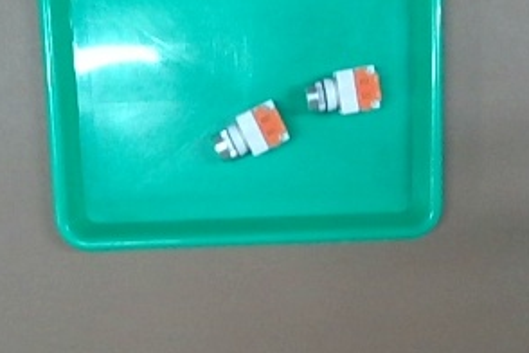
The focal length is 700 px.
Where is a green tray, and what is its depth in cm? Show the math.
Location: (166, 38)
Edge pixels: (50, 100), (440, 91)
Apparent size = sqrt((440 - 50)**2 + (100 - 91)**2) = 390 px
Real size ~ 33.4 cm
Depth = focal length * real size / apparent size = 700 * 33.4 / 390 = 59.9 cm
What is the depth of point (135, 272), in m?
0.63
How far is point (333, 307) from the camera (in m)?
0.65
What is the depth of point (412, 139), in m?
0.63
